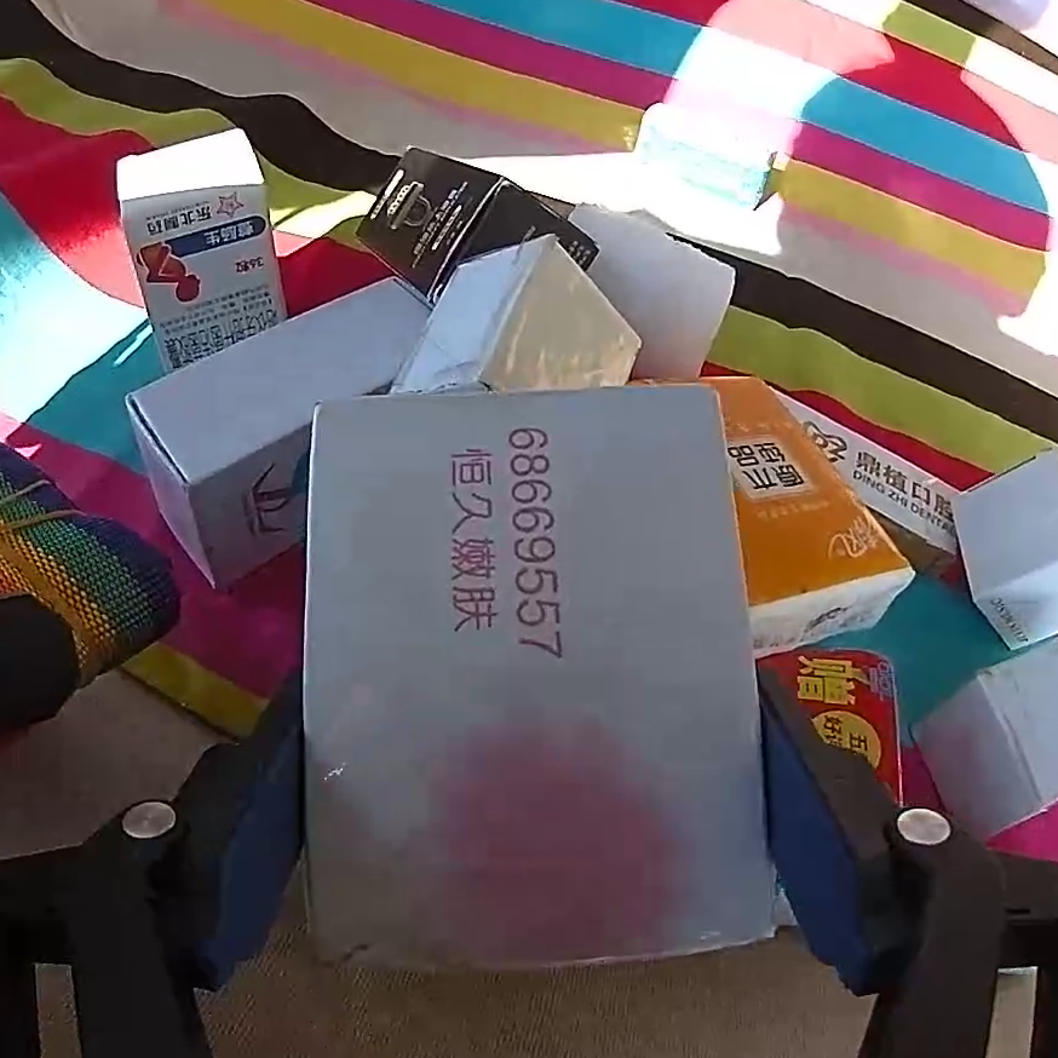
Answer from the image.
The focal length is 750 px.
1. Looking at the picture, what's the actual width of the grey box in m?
About 0.061 m
